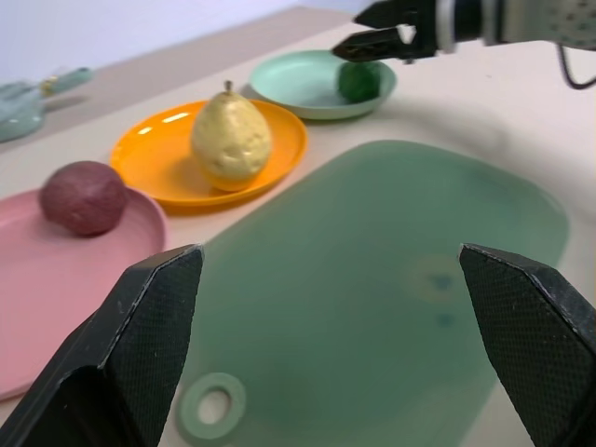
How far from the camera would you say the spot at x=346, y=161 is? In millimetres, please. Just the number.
370
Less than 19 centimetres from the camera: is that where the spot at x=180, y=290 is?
yes
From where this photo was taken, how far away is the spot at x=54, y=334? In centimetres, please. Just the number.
23
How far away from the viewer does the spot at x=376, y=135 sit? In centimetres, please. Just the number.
41
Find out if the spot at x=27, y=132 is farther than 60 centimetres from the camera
no
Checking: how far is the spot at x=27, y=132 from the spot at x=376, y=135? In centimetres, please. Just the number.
43
